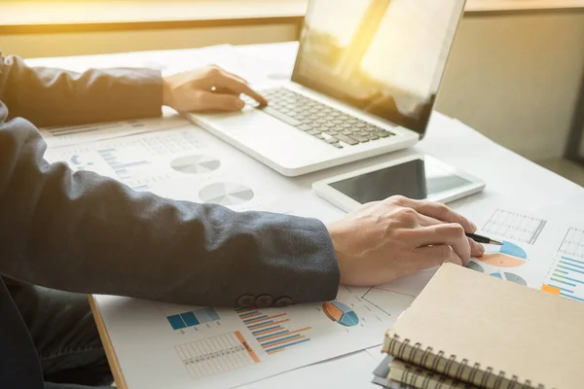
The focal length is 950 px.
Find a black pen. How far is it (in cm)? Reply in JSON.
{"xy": [484, 239], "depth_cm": 85.3}
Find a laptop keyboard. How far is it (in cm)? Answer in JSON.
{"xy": [318, 119], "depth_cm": 111.0}
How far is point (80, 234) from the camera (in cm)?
76.4
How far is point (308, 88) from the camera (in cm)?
123.2
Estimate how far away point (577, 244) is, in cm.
86.6
